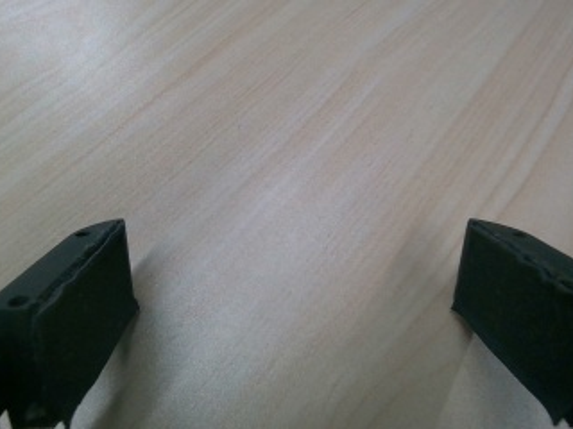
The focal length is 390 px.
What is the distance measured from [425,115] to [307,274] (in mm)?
73

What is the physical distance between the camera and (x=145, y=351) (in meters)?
0.096

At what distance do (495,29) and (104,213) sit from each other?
16.4 cm

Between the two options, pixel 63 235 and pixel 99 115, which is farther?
pixel 99 115

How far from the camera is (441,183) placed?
126 mm

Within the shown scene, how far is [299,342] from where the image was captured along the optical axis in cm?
10.0

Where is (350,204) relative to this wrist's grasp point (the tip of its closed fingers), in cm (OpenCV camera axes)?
(1.8, -1.1, 0.6)

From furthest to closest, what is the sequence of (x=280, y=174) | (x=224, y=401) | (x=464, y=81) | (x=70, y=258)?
(x=464, y=81), (x=280, y=174), (x=224, y=401), (x=70, y=258)

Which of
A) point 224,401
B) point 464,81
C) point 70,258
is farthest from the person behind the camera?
point 464,81

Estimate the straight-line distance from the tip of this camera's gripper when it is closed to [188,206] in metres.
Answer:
0.032

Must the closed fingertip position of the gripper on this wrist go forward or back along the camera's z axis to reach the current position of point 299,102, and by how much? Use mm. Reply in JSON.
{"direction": "forward", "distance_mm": 24}

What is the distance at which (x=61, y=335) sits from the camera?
0.059 meters

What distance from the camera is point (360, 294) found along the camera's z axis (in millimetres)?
107

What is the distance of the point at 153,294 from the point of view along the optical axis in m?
0.103

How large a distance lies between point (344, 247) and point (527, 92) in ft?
0.312

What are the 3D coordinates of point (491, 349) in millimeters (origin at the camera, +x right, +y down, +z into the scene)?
(42, 28, 83)

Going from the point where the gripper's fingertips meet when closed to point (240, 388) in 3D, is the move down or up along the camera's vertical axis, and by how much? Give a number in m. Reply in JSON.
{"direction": "down", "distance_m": 0.035}

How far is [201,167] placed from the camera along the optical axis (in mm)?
123

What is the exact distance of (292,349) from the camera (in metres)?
0.099

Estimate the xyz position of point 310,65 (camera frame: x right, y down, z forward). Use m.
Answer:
(0.009, -0.056, 0.147)

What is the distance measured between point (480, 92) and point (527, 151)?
28 millimetres

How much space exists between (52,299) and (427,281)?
0.092 meters

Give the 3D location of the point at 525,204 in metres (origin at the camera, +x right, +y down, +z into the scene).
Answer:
(0.073, -0.003, 0.124)

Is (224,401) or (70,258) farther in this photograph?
(224,401)

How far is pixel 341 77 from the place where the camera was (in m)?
0.145

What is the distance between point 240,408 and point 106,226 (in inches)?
2.09
